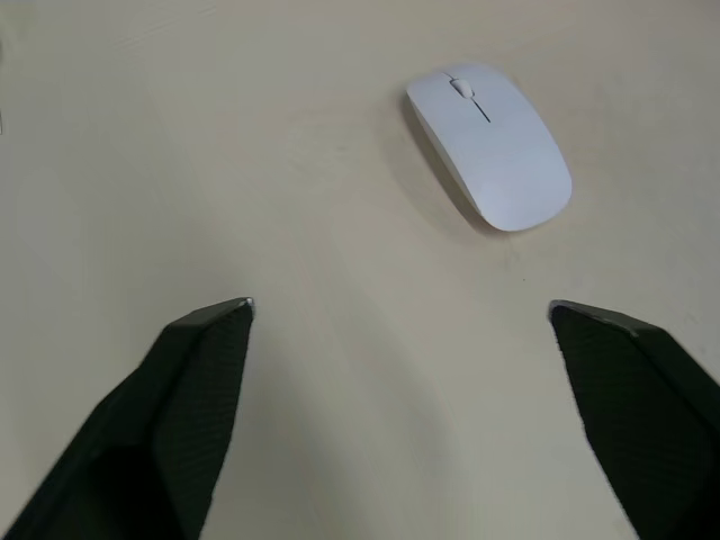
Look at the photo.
From where this photo was taken, how far away is the mouse at column 491, row 143 in millimetres? -> 218 millimetres
dist the point at column 322, row 98 to the mouse at column 491, row 143 in millimetres? -> 107 millimetres
Distance of the point at column 340, row 253 from the lens in millimetres? -> 218 millimetres
What's the camera depth reading for the point at column 360, row 359 in millimetres? -> 187 millimetres
What depth would a depth sensor at the camera report for the point at column 322, row 98 in millimetres? -> 265 millimetres
What is the depth value of the point at column 523, row 102 in millimetres? -> 226 millimetres
Depth comparison between the point at column 385, row 380 and the point at column 650, row 102: which is farther? -> The point at column 650, row 102
